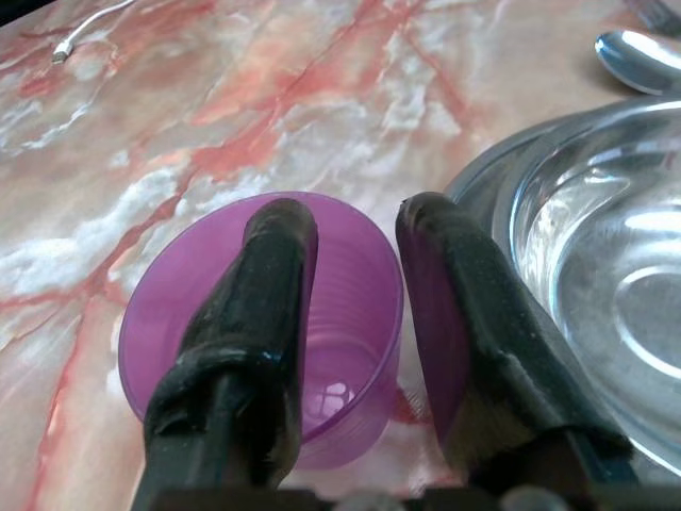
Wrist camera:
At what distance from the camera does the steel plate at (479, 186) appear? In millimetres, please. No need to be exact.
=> 208
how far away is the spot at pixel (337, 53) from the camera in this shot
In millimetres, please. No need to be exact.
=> 339
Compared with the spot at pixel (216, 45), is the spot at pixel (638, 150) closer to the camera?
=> yes
